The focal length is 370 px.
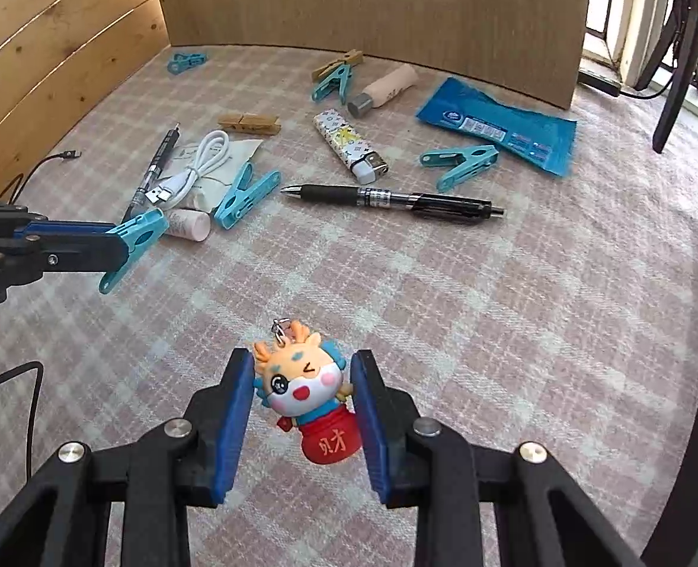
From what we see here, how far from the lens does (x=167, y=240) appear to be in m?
0.240

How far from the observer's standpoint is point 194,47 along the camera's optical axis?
0.409 m

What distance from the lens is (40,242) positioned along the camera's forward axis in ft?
0.367

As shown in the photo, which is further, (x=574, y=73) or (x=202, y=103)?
(x=202, y=103)

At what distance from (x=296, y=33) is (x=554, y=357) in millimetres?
390

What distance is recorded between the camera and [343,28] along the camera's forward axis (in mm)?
305

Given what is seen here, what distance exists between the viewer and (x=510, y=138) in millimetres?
239

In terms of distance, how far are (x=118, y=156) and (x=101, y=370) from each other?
0.760ft

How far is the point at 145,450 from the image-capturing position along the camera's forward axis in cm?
6.6

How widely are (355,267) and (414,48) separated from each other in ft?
0.757

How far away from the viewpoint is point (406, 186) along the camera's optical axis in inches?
9.20

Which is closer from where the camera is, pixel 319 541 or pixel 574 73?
pixel 319 541

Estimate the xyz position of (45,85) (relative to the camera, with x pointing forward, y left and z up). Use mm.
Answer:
(311, 403, 269)

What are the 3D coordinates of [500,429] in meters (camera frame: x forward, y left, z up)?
(0.159, -0.076, -0.072)

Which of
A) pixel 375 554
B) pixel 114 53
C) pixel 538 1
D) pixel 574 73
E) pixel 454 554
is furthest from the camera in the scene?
pixel 114 53

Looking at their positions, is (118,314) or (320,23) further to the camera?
(320,23)

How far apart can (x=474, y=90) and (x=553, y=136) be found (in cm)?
7.8

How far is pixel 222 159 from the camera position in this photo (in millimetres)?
251

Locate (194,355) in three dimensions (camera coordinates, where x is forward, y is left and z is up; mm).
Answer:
(197, 89, -43)

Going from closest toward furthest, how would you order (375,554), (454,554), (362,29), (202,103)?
1. (454,554)
2. (375,554)
3. (362,29)
4. (202,103)

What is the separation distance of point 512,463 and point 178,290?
21.2 cm

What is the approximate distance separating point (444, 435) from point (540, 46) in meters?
0.302

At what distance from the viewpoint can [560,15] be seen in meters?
0.193
